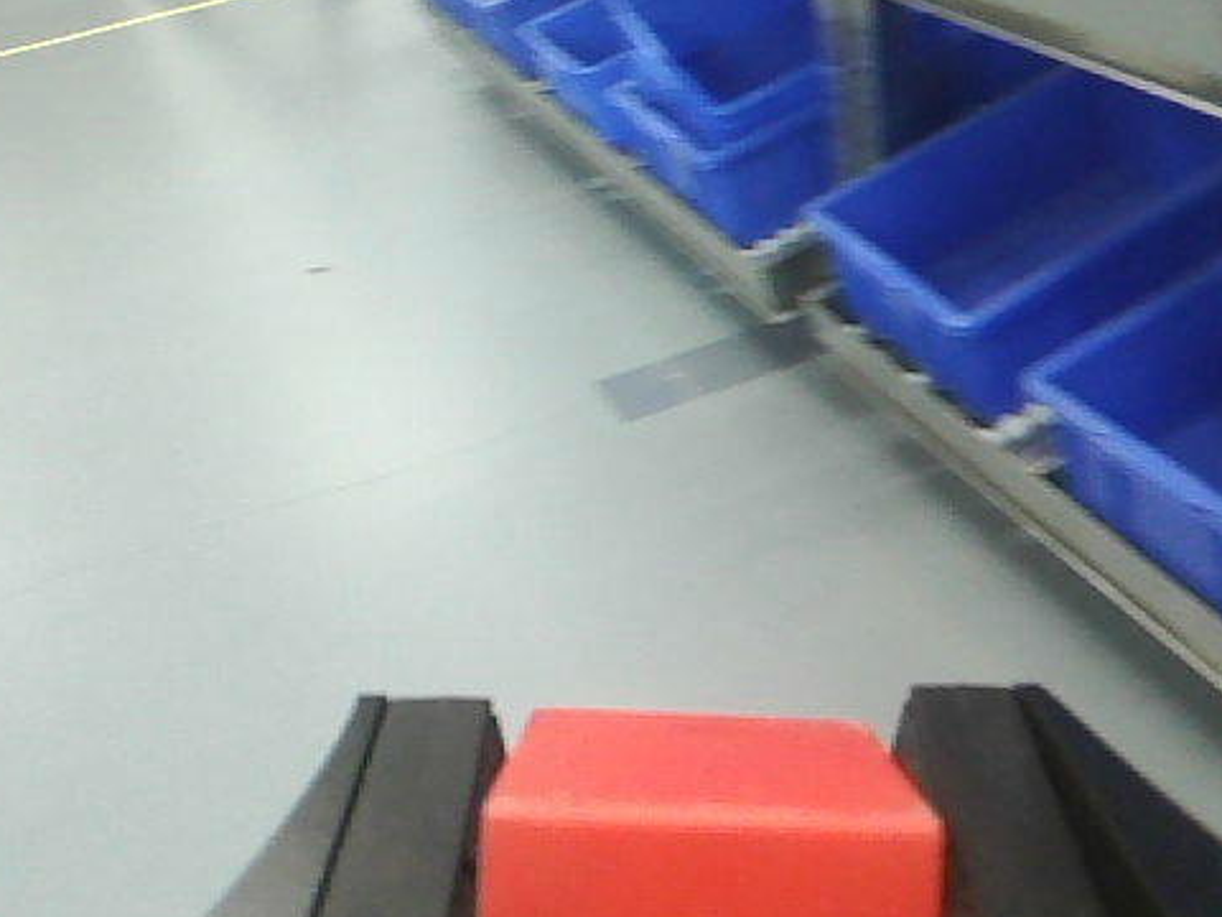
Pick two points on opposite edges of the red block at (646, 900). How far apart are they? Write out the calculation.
True size ≈ 3.1 cm
Edge pixels: (479, 900), (940, 900)
Size in the image = 940 − 479 = 461 px
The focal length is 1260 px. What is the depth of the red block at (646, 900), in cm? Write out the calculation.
Depth = focal length × true size ÷ size in the image = 1260 × 3.1 ÷ 461 = 8.5 cm
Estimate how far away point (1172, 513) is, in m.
1.027
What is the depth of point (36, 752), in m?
1.500
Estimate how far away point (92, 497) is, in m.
2.152
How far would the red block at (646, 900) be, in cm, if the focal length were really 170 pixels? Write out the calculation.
Depth = focal length × true size ÷ size in the image = 170 × 3.1 ÷ 461 = 1.1 cm
